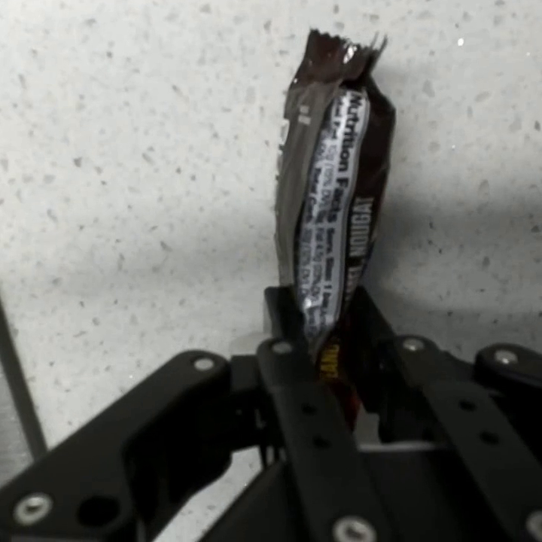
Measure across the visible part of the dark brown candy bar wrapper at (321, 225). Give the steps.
Physical size ≈ 2.6 cm
Edge pixels: (276, 220), (375, 233)
Apparent size = √((375 - 276)² + (233 - 220)²) = 100 px
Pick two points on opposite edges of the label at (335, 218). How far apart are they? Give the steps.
Physical size ≈ 6.8 cm
Edge pixels: (318, 347), (353, 91)
Apparent size = √((353 - 318)² + (347 - 91)²) = 258 px
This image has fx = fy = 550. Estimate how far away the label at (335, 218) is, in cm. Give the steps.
Distance = focal length × physical size / apparent size = 550 × 6.8 / 258 = 14.5 cm
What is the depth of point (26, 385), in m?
0.196
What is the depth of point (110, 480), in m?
0.087
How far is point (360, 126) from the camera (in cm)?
12.6
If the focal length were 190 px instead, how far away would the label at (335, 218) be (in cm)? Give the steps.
Distance = focal length × physical size / apparent size = 190 × 6.8 / 258 = 5.0 cm
